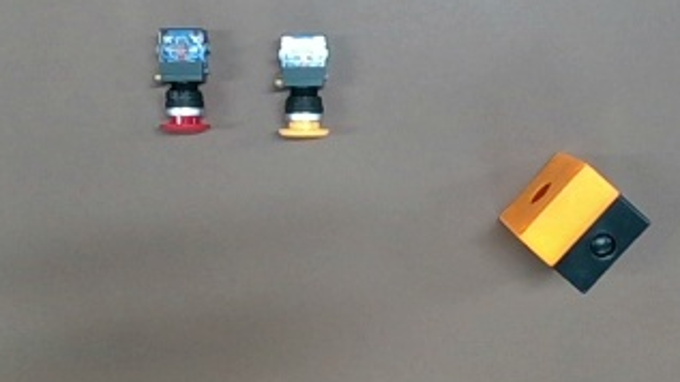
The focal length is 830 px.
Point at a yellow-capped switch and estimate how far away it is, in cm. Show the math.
Location: (571, 215)
Edge pixels: (533, 181), (614, 258)
Span in pixels = √((614 − 533)² + (258 − 181)²) = 112 px
Actual span ≈ 8.3 cm
Distance = focal length × actual span ÷ span in pixels = 830 × 8.3 ÷ 112 = 61.5 cm
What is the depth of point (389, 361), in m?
0.681
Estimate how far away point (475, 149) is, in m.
0.658
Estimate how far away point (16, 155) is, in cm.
66.0
